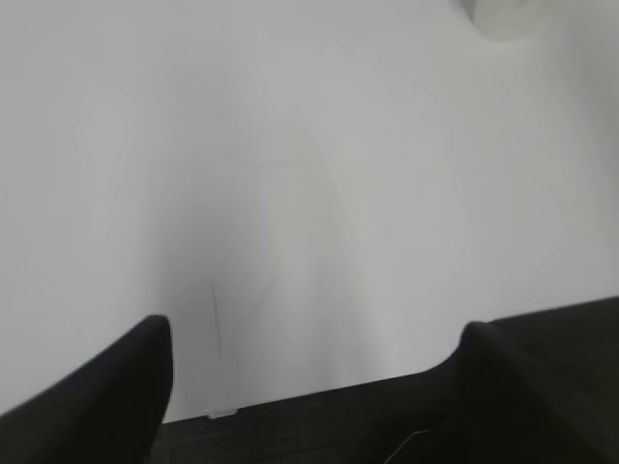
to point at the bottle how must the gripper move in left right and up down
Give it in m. right by 0.158 / up by 0.082
